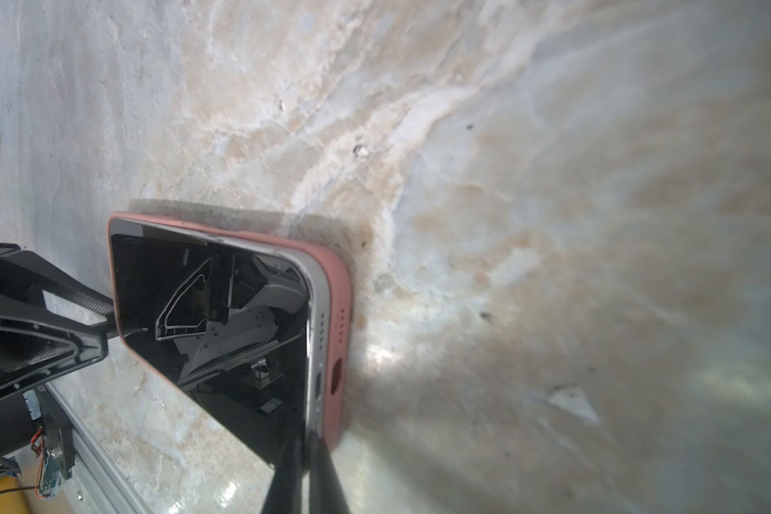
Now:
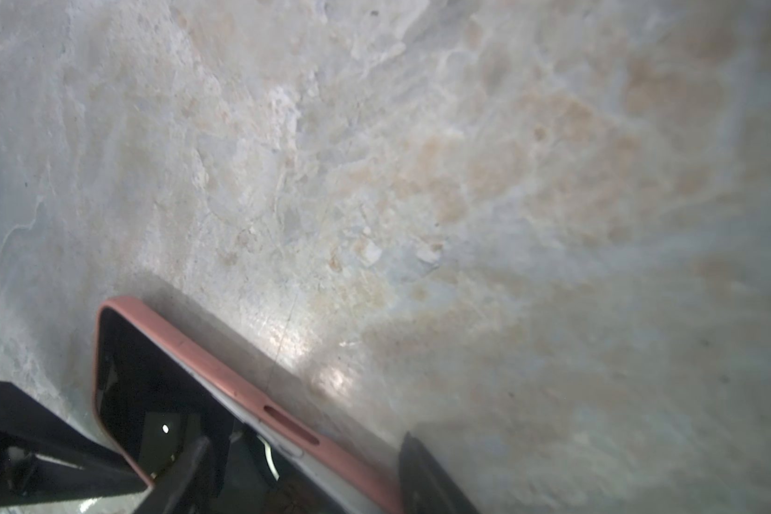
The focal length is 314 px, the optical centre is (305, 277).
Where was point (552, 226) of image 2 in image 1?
out of view
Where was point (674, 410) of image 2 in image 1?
out of view
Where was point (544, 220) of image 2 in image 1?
out of view
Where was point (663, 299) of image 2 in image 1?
out of view
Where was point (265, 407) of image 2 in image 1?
moved
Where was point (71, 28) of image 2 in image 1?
out of view
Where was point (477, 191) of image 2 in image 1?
out of view
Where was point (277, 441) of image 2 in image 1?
moved
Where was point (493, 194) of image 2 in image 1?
out of view
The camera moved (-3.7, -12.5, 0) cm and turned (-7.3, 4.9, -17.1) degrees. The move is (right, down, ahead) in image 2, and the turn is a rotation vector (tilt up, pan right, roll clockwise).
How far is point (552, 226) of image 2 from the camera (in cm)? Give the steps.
Same point in image 1: out of view, so can't triangulate
Depth ~ 7.5 cm
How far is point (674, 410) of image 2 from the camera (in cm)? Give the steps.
Same point in image 1: out of view, so can't triangulate
Depth ~ 6.9 cm
